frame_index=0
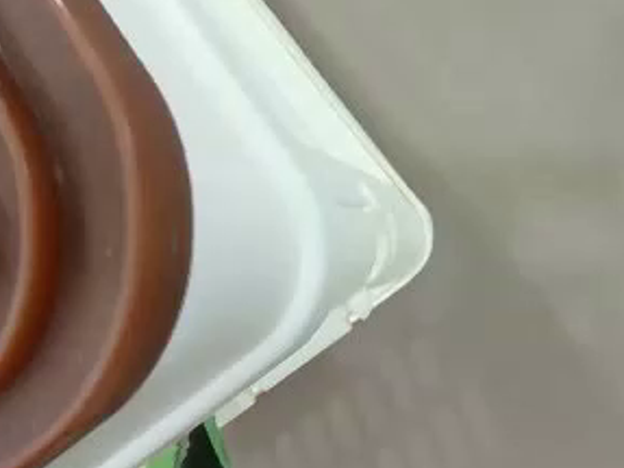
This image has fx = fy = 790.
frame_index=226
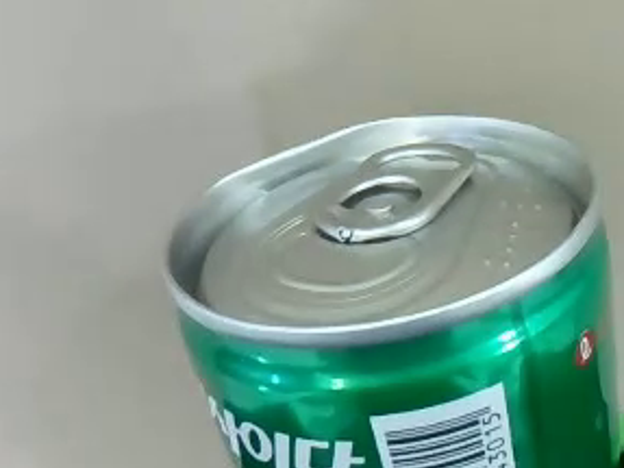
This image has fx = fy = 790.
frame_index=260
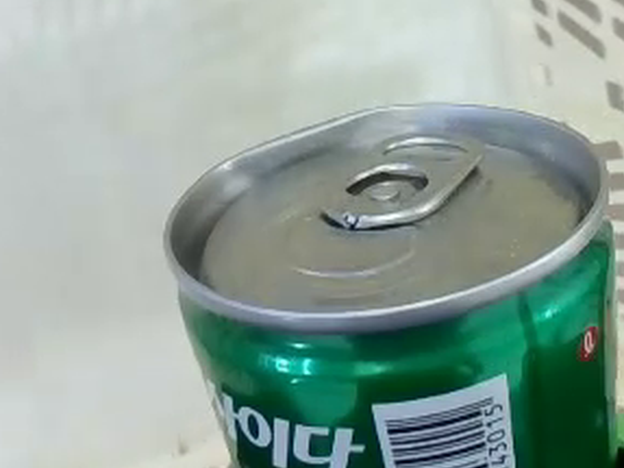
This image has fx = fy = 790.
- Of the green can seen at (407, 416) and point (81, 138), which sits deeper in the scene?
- point (81, 138)
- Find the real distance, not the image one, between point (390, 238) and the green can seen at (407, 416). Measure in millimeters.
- 23 millimeters
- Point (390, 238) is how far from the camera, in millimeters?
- 97 millimeters
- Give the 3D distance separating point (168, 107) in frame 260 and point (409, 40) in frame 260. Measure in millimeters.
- 98 millimeters
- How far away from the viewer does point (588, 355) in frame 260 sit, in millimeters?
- 92 millimeters
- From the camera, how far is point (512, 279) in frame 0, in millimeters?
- 239 millimeters
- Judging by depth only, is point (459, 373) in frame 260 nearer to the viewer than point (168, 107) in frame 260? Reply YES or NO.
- YES
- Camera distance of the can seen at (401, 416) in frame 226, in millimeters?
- 88 millimeters
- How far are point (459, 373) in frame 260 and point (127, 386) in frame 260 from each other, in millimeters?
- 265 millimeters
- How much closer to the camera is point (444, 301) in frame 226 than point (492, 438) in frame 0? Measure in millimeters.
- 156 millimeters
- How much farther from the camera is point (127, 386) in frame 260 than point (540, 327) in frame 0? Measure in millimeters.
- 90 millimeters
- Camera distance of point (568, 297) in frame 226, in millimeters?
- 88 millimeters
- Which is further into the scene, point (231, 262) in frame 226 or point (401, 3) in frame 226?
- point (401, 3) in frame 226
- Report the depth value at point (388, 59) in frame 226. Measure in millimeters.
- 136 millimeters
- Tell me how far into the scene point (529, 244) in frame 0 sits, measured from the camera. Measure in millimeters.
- 238 millimeters
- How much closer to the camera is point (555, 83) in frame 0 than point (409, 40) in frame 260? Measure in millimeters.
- 66 millimeters
